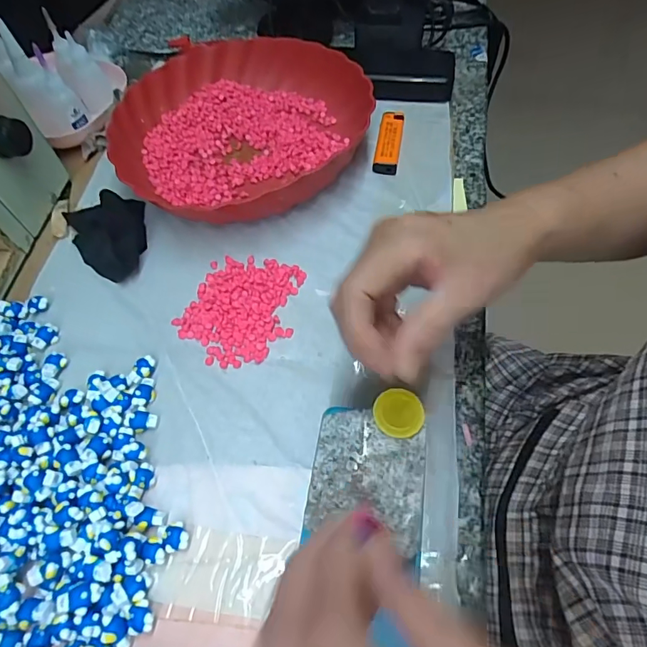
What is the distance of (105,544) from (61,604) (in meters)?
0.038

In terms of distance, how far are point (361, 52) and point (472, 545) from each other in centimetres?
53.4

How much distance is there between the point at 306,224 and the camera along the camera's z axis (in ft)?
1.352

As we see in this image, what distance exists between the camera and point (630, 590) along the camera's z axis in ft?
0.623

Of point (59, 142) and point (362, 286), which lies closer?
point (362, 286)

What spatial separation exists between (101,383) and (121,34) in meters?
0.556

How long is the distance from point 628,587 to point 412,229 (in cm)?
18.2

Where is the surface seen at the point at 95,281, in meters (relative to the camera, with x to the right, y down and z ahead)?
(-0.201, -0.037, 0.401)

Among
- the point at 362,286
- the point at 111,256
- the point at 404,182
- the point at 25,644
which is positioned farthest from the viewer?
the point at 404,182

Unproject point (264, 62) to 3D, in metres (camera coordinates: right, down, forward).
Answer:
(-0.065, -0.288, 0.503)

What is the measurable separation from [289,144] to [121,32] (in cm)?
39.6

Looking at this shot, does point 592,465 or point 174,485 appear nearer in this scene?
point 592,465

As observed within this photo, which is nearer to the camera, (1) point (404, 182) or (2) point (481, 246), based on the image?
(2) point (481, 246)

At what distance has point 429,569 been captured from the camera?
270mm

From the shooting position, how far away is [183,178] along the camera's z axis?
0.443 metres

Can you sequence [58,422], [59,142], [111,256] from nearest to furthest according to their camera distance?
[58,422] → [111,256] → [59,142]

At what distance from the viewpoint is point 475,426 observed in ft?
1.046

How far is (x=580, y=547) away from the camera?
0.221 meters

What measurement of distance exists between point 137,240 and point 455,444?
31.8 cm

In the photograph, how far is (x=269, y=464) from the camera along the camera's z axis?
1.002ft

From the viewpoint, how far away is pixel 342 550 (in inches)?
6.26

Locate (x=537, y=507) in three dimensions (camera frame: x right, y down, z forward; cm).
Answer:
(15.0, 12.9, 31.8)

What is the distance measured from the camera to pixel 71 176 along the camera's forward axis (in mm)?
487
